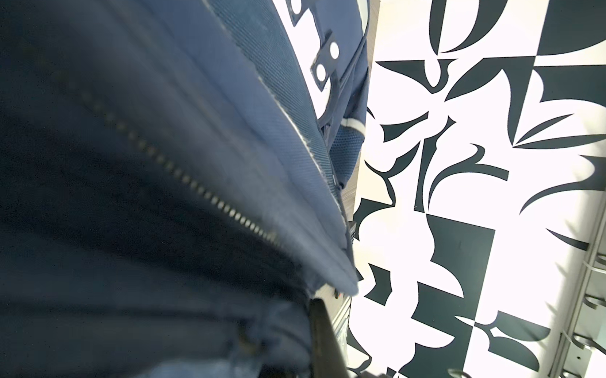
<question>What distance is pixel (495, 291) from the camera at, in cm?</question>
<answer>55.3 cm, roughly.</answer>
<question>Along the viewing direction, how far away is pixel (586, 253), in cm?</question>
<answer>Its depth is about 47.0 cm.</answer>
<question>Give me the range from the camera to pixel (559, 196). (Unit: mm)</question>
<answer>Pixel (559, 196) sits about 477 mm away.</answer>
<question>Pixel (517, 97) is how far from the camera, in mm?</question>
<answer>484 mm from the camera.</answer>
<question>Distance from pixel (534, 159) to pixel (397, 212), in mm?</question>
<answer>My estimate is 276 mm.</answer>
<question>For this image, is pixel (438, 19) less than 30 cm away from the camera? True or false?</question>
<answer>false</answer>
